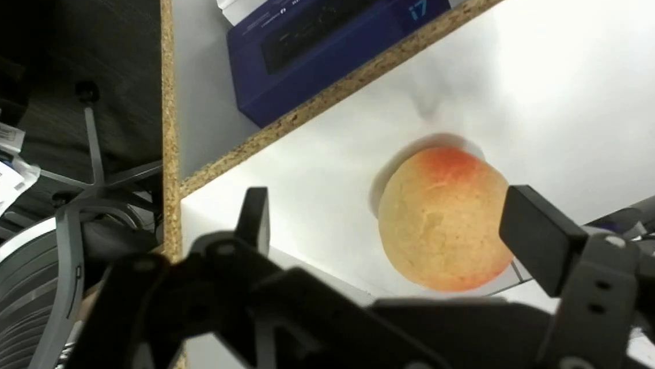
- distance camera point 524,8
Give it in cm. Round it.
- Approx. 18 cm.
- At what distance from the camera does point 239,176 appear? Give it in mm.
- Approx. 221 mm.
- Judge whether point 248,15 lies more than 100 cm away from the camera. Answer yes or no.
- No.
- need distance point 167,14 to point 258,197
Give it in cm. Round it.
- Approx. 27 cm.
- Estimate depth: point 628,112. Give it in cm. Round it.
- Approx. 24 cm.
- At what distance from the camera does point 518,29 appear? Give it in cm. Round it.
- Approx. 19 cm.
